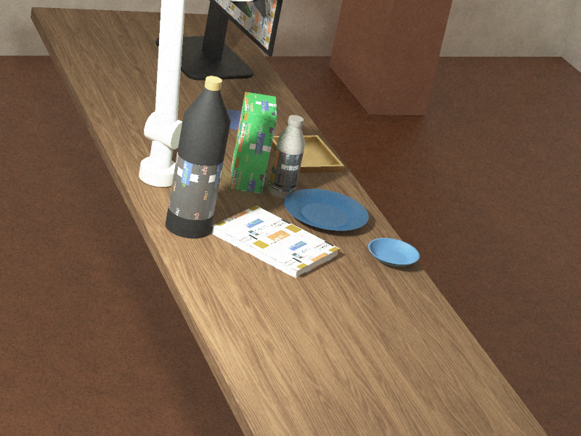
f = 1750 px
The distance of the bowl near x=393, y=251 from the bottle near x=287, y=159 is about 0.29 metres.
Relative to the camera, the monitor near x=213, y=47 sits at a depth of 4.04 metres.
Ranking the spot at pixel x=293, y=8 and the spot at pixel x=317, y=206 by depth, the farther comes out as the spot at pixel x=293, y=8.
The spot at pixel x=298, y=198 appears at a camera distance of 3.51 metres.
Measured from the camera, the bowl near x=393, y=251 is 3.41 metres away.
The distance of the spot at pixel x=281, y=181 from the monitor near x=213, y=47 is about 0.64 metres.
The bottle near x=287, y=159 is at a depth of 3.49 metres.
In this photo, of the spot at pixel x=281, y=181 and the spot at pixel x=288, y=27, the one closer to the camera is the spot at pixel x=281, y=181.
